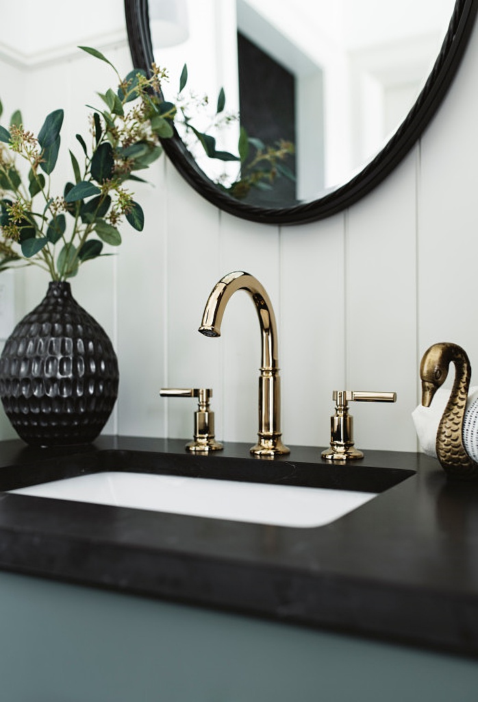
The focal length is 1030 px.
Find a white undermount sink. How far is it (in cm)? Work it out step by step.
Pixel: (206, 496)
Edges: (9, 491), (374, 496)
Apparent span = sqrt((374 - 9)**2 + (496 - 491)**2) = 365 px
Physical span ~ 40.1 cm
Depth = focal length * physical span / apparent span = 1030 * 40.1 / 365 = 113.2 cm
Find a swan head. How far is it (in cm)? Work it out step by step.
Pixel: (434, 370)
Edges: (424, 406), (442, 343)
Apparent span = sqrt((442 - 424)**2 + (406 - 343)**2) = 66 px
Physical span ~ 6.6 cm
Depth = focal length * physical span / apparent span = 1030 * 6.6 / 66 = 103.0 cm
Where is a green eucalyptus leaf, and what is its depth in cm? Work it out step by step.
Pixel: (102, 163)
Edges: (98, 182), (107, 142)
Apparent span = sqrt((107 - 98)**2 + (182 - 142)**2) = 41 px
Physical span ~ 4.9 cm
Depth = focal length * physical span / apparent span = 1030 * 4.9 / 41 = 123.1 cm
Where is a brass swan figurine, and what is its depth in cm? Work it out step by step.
Pixel: (453, 407)
Edges: (441, 343), (459, 478)
Apparent span = sqrt((459 - 441)**2 + (478 - 343)**2) = 136 px
Physical span ~ 13.5 cm
Depth = focal length * physical span / apparent span = 1030 * 13.5 / 136 = 102.2 cm
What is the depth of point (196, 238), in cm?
133.8
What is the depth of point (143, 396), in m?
1.377
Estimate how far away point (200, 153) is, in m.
1.308
